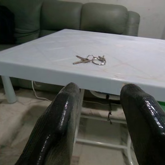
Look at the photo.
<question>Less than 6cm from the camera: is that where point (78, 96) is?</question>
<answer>No.</answer>
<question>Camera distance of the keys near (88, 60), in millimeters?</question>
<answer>380mm.</answer>
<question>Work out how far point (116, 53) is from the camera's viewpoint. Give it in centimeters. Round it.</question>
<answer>47cm.</answer>
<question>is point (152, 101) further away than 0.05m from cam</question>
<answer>Yes.</answer>
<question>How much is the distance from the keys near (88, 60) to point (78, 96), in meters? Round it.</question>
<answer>0.30m.</answer>
